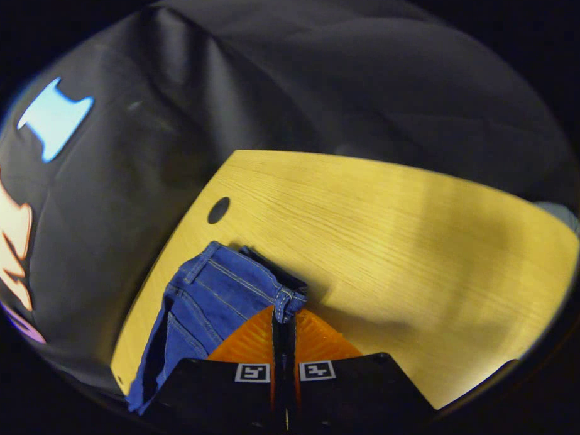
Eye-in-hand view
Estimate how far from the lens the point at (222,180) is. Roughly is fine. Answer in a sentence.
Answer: The camera sees the point at (222,180) at a depth of 418mm.
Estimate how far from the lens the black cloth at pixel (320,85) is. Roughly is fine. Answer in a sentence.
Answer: The camera sees the black cloth at pixel (320,85) at a depth of 413mm.
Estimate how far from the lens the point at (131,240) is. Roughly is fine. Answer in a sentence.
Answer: The camera sees the point at (131,240) at a depth of 362mm.
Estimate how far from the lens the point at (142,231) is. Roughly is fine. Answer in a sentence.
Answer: The camera sees the point at (142,231) at a depth of 380mm.
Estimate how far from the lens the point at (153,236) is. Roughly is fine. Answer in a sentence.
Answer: The camera sees the point at (153,236) at a depth of 403mm.
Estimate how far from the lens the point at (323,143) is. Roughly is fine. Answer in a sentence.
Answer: The camera sees the point at (323,143) at a depth of 554mm.
